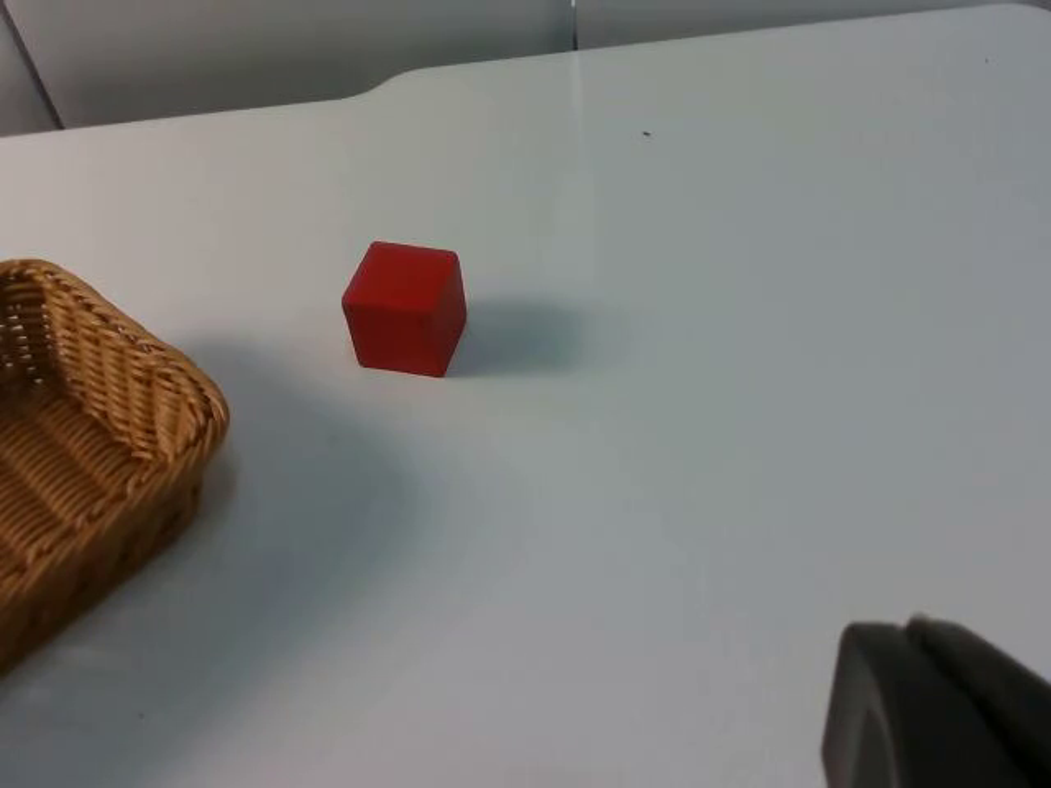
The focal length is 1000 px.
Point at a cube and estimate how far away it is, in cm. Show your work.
Position in the image: (406, 307)
Endpoints: (395, 370), (413, 245)
Size in pixels = sqrt((413 - 395)^2 + (370 - 245)^2) = 126 px
Physical size: about 6.7 cm
Distance from the camera = focal length * physical size / size in pixels = 1000 * 6.7 / 126 = 53.2 cm
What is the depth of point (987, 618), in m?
0.42
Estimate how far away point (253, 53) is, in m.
0.76
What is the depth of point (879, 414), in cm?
50.1
